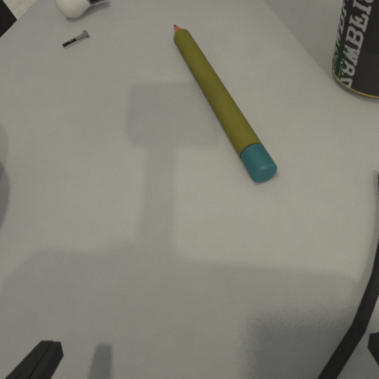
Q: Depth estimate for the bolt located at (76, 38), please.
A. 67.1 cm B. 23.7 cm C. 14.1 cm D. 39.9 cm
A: B
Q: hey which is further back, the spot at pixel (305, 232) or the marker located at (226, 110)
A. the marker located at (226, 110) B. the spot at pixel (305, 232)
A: A
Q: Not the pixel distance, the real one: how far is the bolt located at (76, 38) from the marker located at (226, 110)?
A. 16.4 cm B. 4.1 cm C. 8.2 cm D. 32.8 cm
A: A
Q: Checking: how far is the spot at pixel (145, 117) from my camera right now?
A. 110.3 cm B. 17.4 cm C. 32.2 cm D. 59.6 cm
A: B
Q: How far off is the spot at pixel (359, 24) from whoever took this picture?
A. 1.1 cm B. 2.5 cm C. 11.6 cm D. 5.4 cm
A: C
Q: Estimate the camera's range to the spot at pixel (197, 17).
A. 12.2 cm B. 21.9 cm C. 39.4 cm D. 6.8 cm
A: B
